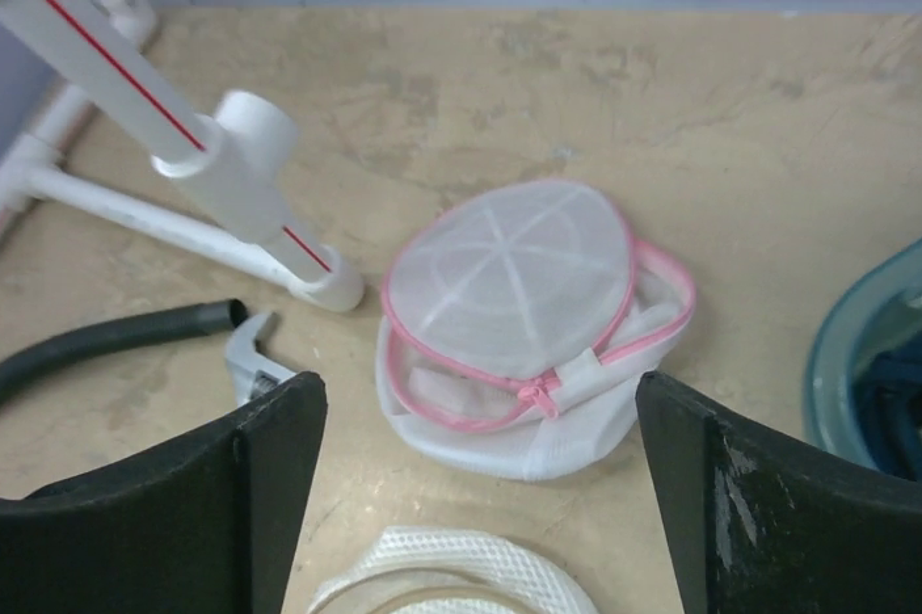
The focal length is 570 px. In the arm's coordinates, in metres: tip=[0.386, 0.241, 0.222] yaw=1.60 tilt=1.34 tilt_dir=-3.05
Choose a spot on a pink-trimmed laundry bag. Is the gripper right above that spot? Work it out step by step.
Pink-trimmed laundry bag: pixel (539, 305)
Going straight down, the gripper lands at: (571, 494)
Offset right in the picture ≈ -0.006 m
Offset up in the picture ≈ 0.097 m
Picture right, in the arm's axes = (cos(yaw), sin(yaw)) = (cos(1.60), sin(1.60)) = (-0.029, 1.000)
Picture up, in the arm's axes = (-sin(yaw), cos(yaw)) = (-1.000, -0.029)
Move = offset right × picture right + offset up × picture up = -0.006 × (-0.029, 1.000) + 0.097 × (-1.000, -0.029) = (-0.097, -0.009) m
Goal = tip + move = (0.386, 0.241) + (-0.097, -0.009) = (0.289, 0.232) m
Distance to move = √((-0.097)² + (-0.009)²) = 0.097 m
Lined up (within 0.02 m)? 0.097 ≥ 0.02, so no
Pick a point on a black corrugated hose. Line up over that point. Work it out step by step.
Black corrugated hose: pixel (200, 320)
Going straight down, the gripper lands at: (571, 494)
Offset right in the picture ≈ -0.253 m
Offset up in the picture ≈ 0.123 m
Picture right, in the arm's axes = (cos(yaw), sin(yaw)) = (cos(1.60), sin(1.60)) = (-0.029, 1.000)
Picture up, in the arm's axes = (-sin(yaw), cos(yaw)) = (-1.000, -0.029)
Move = offset right × picture right + offset up × picture up = -0.253 × (-0.029, 1.000) + 0.123 × (-1.000, -0.029) = (-0.116, -0.257) m
Goal = tip + move = (0.386, 0.241) + (-0.116, -0.257) = (0.270, -0.016) m
Distance to move = √((-0.116)² + (-0.257)²) = 0.282 m
Lined up before the move (within 0.02 m)? 0.282 ≥ 0.02, so no
